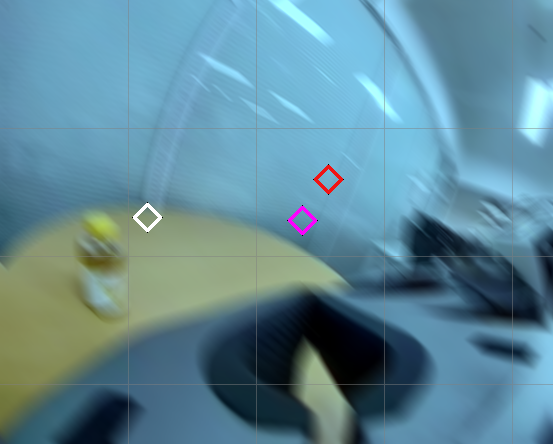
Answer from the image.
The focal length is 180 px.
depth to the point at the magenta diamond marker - 117.4 cm.
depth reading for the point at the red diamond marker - 112.4 cm.
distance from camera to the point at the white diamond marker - 63.4 cm.
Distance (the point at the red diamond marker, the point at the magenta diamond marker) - 31.0 cm.
